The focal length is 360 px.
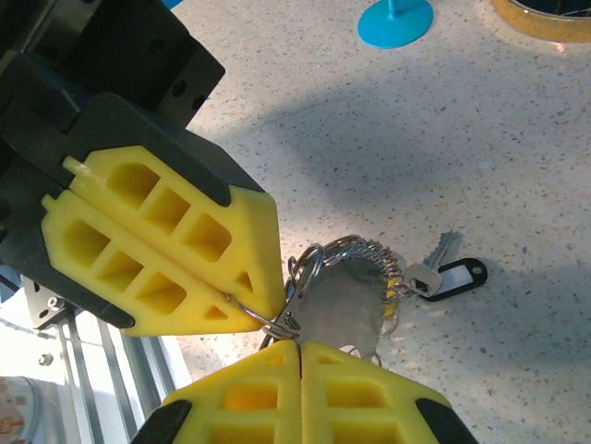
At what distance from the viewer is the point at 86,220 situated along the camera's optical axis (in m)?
0.09

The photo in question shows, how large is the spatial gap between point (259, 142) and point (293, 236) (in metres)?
0.11

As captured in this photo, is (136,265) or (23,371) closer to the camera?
(136,265)

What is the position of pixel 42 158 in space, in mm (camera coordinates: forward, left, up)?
(85, 60, 16)

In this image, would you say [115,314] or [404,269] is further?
[404,269]

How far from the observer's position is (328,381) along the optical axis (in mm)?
70

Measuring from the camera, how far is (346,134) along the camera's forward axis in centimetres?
32.7

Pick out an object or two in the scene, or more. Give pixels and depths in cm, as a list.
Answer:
- loose key (426, 275): 24.5 cm

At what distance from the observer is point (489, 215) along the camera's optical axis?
0.26 metres

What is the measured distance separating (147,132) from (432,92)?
0.970 ft

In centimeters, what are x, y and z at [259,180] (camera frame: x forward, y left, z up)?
(33.6, 3.5, 4.2)

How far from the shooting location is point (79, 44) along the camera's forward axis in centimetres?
9.9

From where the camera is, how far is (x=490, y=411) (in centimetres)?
21.5

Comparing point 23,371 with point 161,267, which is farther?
point 23,371

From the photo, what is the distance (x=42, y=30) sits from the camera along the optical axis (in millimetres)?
89

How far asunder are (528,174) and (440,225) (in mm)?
75

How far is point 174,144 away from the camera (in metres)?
0.09

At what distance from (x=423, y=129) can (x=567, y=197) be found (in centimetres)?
11.6
